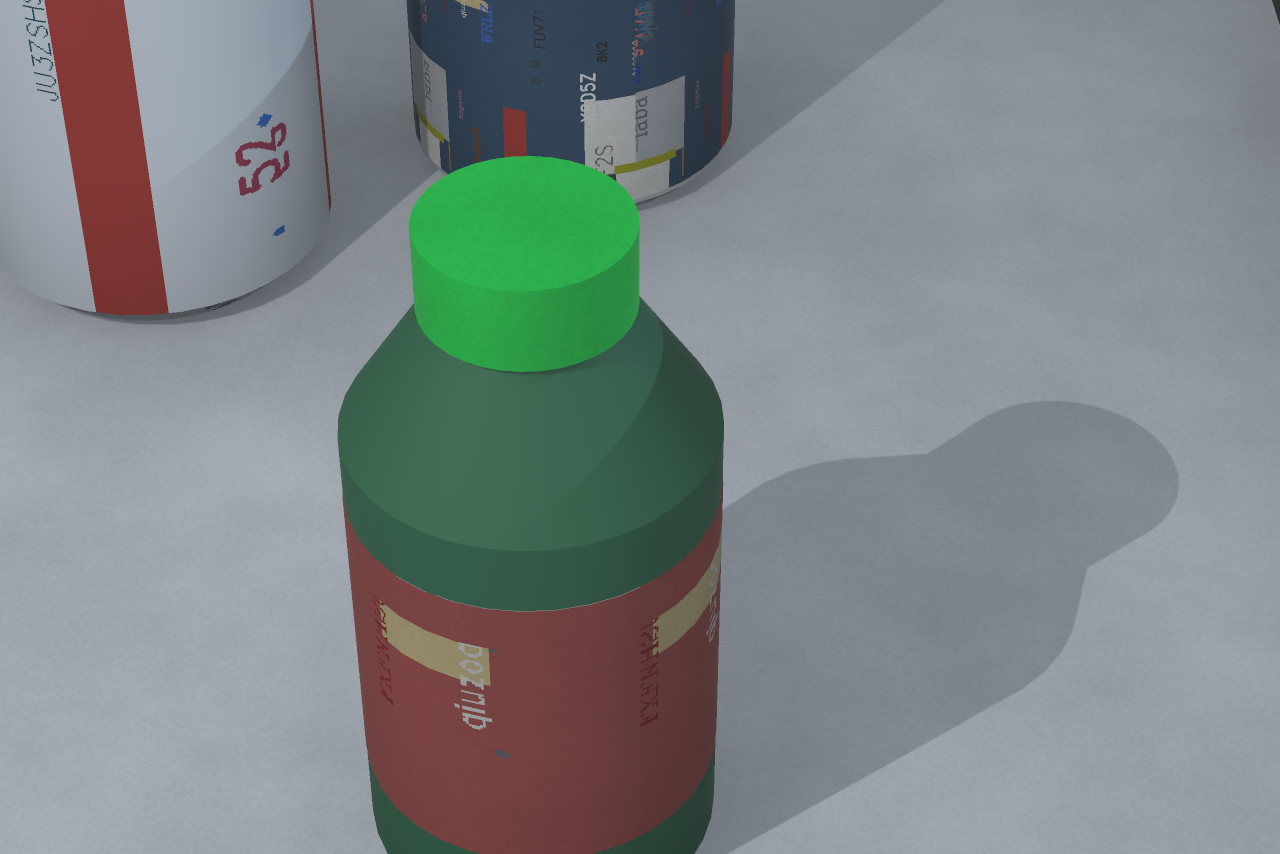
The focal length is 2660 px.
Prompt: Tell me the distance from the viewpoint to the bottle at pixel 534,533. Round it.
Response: 35 cm

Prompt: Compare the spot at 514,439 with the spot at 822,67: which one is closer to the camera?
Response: the spot at 514,439

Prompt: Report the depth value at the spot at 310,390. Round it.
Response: 49 cm

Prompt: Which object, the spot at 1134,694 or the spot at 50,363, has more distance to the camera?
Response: the spot at 50,363

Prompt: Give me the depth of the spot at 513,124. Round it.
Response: 52 cm

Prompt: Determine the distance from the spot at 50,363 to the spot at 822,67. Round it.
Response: 18 cm

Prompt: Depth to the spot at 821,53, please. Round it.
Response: 58 cm

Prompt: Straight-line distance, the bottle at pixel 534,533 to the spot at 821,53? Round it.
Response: 26 cm

